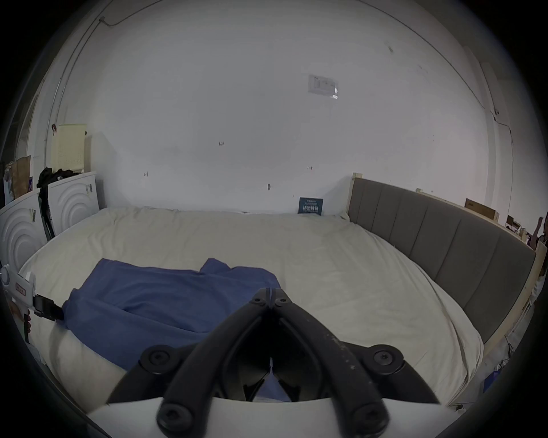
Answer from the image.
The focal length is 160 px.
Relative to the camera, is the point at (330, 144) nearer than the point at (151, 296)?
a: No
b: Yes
a
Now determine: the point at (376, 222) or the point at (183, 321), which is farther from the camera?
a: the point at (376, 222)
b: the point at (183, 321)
a
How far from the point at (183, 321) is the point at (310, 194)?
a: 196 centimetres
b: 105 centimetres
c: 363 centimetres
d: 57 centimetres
b
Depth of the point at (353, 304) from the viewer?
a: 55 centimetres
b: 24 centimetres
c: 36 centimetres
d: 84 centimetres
c
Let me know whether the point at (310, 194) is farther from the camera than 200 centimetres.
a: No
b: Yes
a
